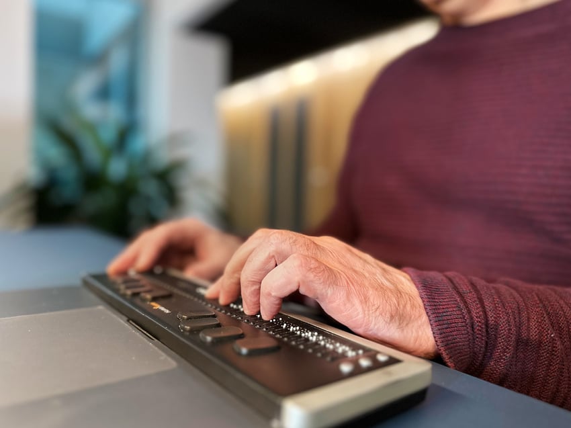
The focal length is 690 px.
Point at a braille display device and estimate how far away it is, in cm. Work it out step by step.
Location: (269, 353)
Edge pixels: (83, 281), (411, 404)
Apparent size = √((411 - 83)² + (404 - 281)²) = 350 px
True size ≈ 21.0 cm
Depth = focal length × true size / apparent size = 690 × 21.0 / 350 = 41.4 cm
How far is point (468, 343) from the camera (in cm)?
45.9
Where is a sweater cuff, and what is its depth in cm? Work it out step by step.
Location: (445, 317)
Edge pixels: (426, 271), (467, 368)
Apparent size = √((467 - 426)² + (368 - 271)²) = 105 px
True size ≈ 7.0 cm
Depth = focal length × true size / apparent size = 690 × 7.0 / 105 = 46.0 cm
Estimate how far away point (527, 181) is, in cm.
65.6
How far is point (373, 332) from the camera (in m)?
0.469
